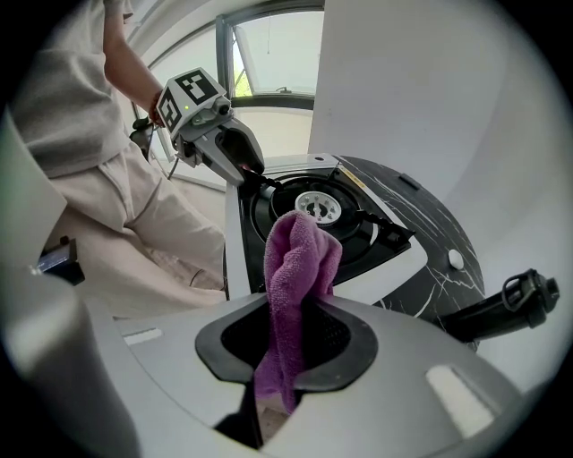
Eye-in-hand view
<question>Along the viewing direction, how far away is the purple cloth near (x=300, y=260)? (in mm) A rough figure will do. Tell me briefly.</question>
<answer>Roughly 86 mm from the viewpoint.</answer>
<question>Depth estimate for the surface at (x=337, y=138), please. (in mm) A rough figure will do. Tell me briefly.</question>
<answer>693 mm from the camera.</answer>
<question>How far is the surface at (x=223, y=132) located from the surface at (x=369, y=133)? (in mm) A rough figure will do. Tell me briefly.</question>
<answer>About 792 mm.</answer>
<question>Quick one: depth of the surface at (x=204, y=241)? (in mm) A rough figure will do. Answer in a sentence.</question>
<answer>Its depth is about 414 mm.</answer>
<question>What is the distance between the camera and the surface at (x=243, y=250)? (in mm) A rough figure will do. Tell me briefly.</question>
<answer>Somewhere near 143 mm.</answer>
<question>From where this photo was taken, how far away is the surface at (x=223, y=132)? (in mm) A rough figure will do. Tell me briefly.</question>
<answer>188 mm or so.</answer>
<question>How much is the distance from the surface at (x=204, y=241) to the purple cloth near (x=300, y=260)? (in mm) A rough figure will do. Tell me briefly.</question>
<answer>About 438 mm.</answer>
